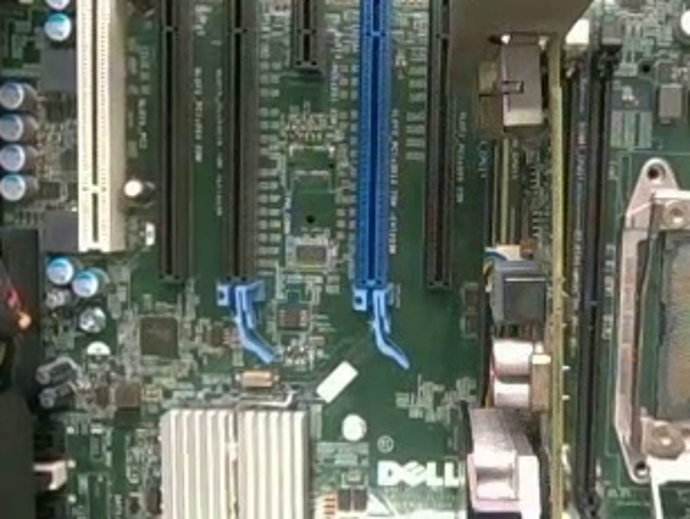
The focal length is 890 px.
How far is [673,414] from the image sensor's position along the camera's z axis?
0.27 metres

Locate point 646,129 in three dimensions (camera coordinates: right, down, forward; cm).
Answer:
(9.3, -4.0, 26.6)

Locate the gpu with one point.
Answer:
(506, 511)

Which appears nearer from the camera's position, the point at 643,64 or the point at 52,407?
the point at 643,64

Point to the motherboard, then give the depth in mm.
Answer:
[306, 412], 281 mm

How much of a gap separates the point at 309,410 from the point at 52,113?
0.395 ft

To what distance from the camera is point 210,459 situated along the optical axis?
281mm

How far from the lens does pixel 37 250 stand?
11.24 inches

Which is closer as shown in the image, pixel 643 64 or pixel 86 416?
pixel 643 64

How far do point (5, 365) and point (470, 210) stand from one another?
0.466 feet

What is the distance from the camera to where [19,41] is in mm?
285

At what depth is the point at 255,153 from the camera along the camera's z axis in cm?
27.8

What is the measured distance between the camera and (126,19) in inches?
11.03

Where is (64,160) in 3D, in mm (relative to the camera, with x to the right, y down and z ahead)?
(-85, -30, 286)

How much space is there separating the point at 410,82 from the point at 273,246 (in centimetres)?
6.6

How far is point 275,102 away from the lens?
278 millimetres

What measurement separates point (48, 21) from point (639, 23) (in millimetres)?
178

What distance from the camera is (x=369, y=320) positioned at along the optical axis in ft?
0.91
